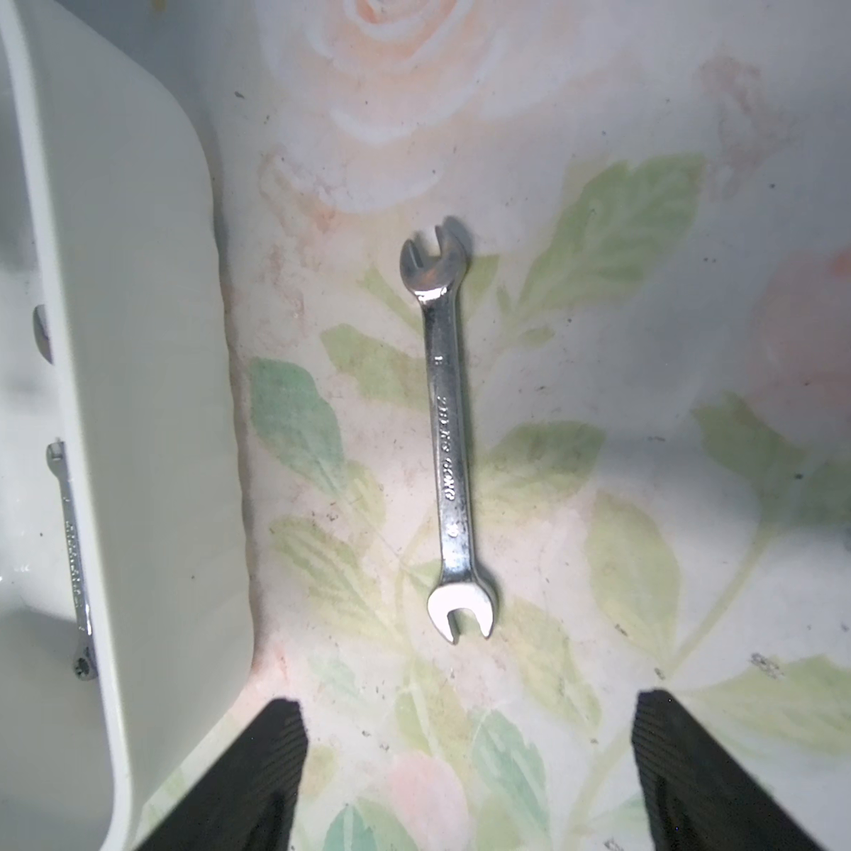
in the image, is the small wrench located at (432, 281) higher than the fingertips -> Yes.
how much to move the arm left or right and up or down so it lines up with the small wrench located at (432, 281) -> Correction is 0.7 centimeters left and 6.2 centimeters up.
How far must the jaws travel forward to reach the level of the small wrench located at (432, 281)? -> 8.7 centimeters ahead.
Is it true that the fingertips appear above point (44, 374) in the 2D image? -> No.
